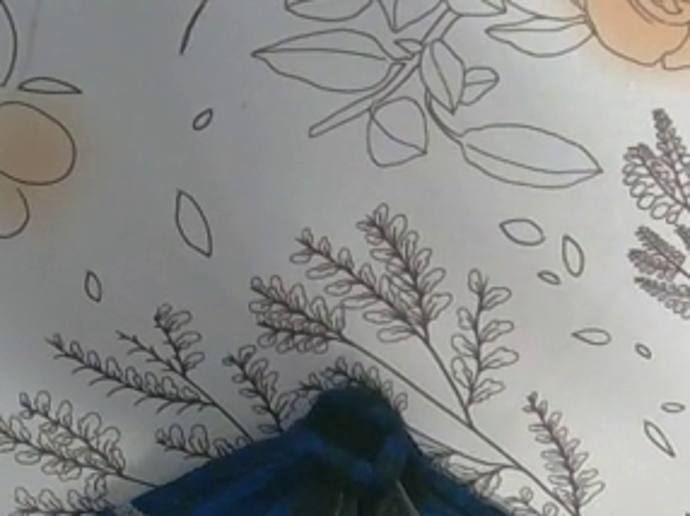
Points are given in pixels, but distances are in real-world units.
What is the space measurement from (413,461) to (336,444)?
0.014 metres

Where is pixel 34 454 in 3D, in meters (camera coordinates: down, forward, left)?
(0.031, 0.149, 0.049)

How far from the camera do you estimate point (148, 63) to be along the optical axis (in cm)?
12.7

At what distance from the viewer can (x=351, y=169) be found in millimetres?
134

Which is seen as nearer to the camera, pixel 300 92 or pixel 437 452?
pixel 300 92

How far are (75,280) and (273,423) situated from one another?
0.122 ft

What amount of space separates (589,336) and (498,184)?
2.9 cm

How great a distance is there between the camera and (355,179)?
134 mm

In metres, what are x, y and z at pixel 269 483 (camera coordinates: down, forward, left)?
(0.036, 0.150, 0.012)

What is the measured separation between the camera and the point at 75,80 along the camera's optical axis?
0.418ft

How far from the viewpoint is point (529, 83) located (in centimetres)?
13.0

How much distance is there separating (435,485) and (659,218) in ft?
0.183

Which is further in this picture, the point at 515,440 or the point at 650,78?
the point at 515,440

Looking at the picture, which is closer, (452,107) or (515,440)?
(452,107)

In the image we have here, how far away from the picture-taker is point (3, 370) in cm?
14.3

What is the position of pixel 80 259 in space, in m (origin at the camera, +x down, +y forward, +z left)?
(0.000, 0.137, 0.038)

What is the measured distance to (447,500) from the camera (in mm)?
155

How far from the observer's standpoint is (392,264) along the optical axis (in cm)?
13.9

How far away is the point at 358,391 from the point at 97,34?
0.208ft

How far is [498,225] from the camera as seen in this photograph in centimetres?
13.8
